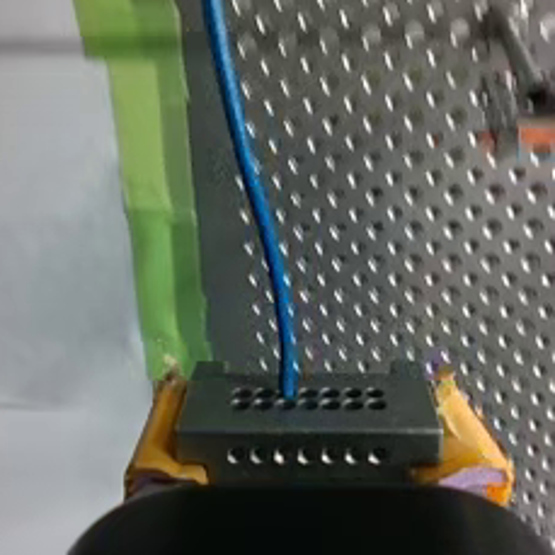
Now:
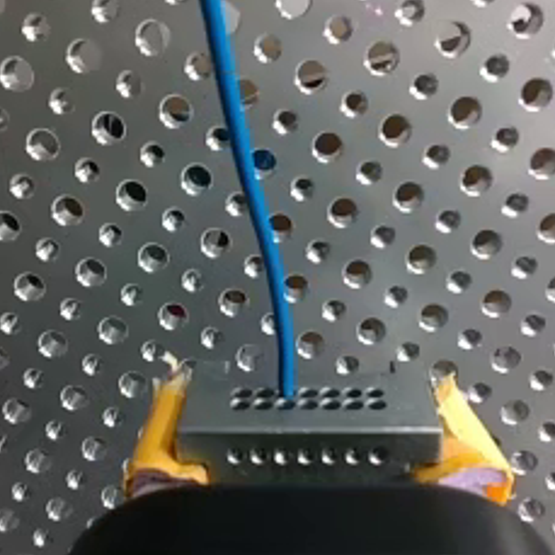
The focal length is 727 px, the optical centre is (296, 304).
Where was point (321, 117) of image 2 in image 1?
[527, 279]
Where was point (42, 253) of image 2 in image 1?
[356, 309]
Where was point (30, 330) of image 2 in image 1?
[337, 344]
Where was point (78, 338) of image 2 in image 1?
[361, 353]
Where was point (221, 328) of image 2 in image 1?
[439, 365]
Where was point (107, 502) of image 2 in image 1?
hidden
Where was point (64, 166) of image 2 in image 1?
[384, 273]
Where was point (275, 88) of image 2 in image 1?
[507, 261]
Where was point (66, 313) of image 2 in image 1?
[359, 340]
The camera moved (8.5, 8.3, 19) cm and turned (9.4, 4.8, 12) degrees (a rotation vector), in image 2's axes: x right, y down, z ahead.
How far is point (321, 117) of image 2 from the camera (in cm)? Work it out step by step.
In image 1: (527, 279)
Lens distortion: small
Corrected for the turn = (527, 279) rotated by (-9.4, -4.8, -12) degrees = (465, 357)
Disparity in y = 357 − 117 = 240 px
Pixels from centre = 357 − 304 = 53 px
Depth = (focal length × move down − pixels from centre × move ahead) ÷ disparity = (727 × 8.3 − 53 × 19) ÷ 240 = (6034.1 − 1007) ÷ 240 = 5027.1 ÷ 240 = 20.9 cm
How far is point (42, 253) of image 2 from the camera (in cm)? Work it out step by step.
In image 1: (356, 309)
Lens distortion: small
Corrected for the turn = (356, 309) rotated by (-9.4, -4.8, -12) degrees = (308, 422)
Disparity in x = 308 − 42 = 266 px
Pixels from centre = 308 − 296 = 12 px
Depth = (focal length × move right − pixels from centre × move ahead) ÷ disparity = (727 × 8.5 − 12 × 19) ÷ 266 = (6179.5 − 228) ÷ 266 = 5951.5 ÷ 266 = 22.4 cm
